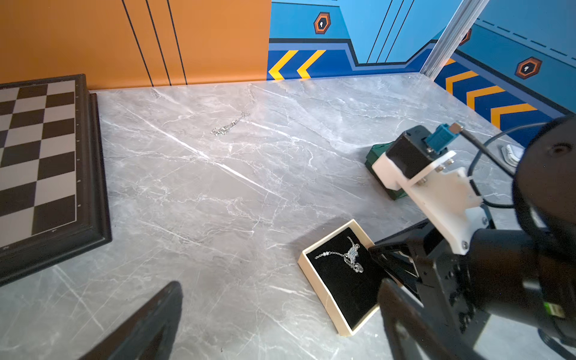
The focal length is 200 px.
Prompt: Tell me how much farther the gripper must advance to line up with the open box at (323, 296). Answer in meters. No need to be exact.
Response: 0.08 m

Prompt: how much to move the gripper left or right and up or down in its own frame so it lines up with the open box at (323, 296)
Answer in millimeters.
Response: Right: 46 mm / down: 122 mm

